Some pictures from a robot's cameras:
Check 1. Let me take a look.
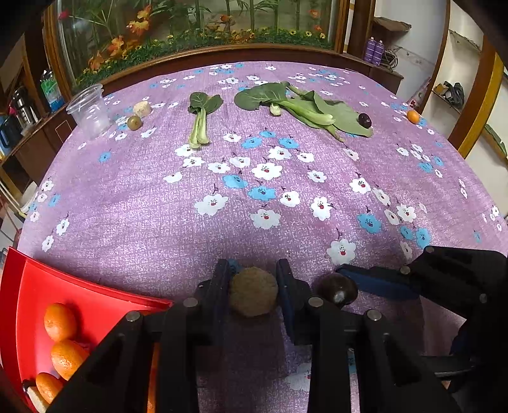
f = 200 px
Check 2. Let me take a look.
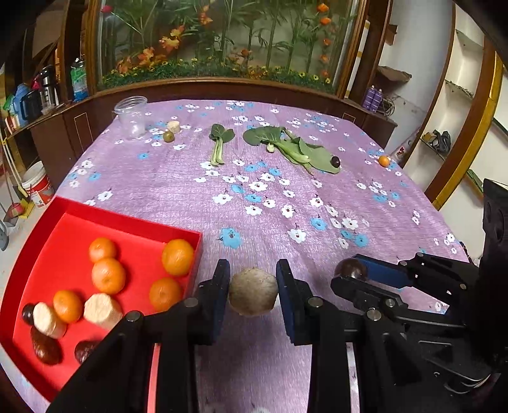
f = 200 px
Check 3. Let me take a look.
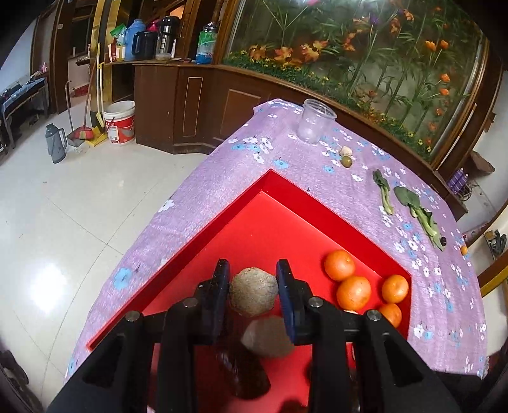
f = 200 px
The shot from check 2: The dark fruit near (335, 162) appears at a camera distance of thirty-eight centimetres.
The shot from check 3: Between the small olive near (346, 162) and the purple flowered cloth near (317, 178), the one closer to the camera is the purple flowered cloth.
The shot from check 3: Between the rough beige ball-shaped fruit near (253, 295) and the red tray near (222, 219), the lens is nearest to the rough beige ball-shaped fruit.
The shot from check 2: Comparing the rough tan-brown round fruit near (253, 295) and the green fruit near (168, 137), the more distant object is the green fruit.
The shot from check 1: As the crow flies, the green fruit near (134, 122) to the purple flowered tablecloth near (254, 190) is twenty-two centimetres.
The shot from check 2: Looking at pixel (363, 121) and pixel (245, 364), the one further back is pixel (363, 121).
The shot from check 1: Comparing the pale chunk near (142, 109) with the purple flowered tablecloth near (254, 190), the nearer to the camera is the purple flowered tablecloth.
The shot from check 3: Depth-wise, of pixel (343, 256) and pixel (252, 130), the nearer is pixel (343, 256).
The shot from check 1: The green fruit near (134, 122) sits twenty-three centimetres from the camera.
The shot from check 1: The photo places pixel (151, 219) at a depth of fifteen centimetres.
